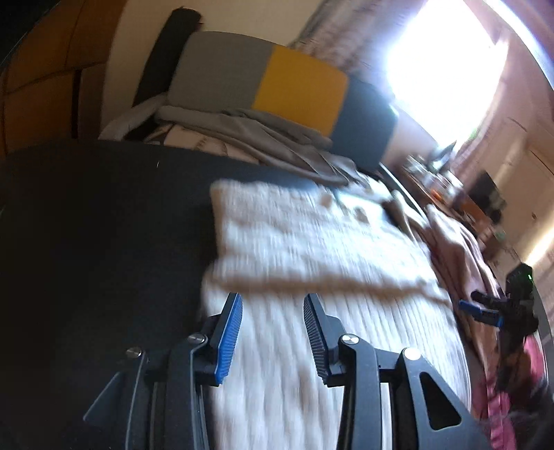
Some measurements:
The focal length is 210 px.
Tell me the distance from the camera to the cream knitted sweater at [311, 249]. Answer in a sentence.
As far as I can tell, the cream knitted sweater at [311, 249] is 25 centimeters from the camera.
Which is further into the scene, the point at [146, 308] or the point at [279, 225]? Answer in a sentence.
Of the point at [146, 308] and the point at [279, 225], the camera is farther from the point at [279, 225].
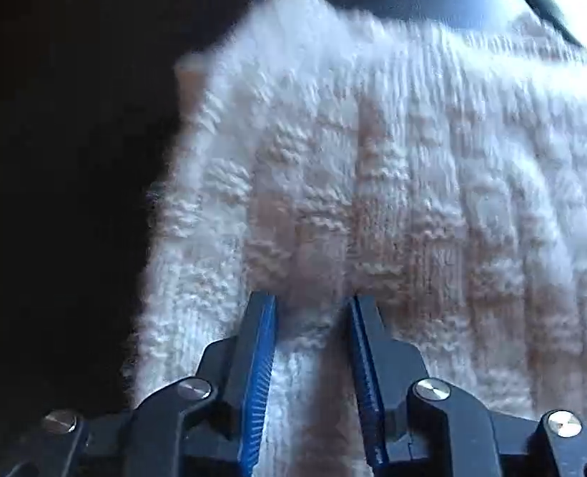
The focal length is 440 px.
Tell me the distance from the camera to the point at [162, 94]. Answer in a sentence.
As far as I can tell, the point at [162, 94] is 22 centimeters from the camera.
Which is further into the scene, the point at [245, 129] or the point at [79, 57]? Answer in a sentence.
Of the point at [245, 129] and the point at [79, 57], the camera is farther from the point at [79, 57].
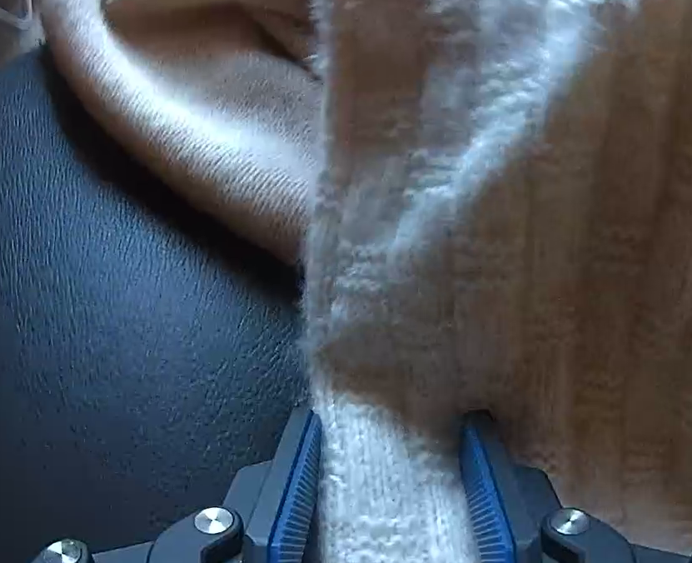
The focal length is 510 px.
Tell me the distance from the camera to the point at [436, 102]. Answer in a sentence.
As far as I can tell, the point at [436, 102] is 10 centimeters from the camera.
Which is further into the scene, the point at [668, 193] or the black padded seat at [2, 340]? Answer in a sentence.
Of the point at [668, 193] and the black padded seat at [2, 340], the camera is farther from the black padded seat at [2, 340].
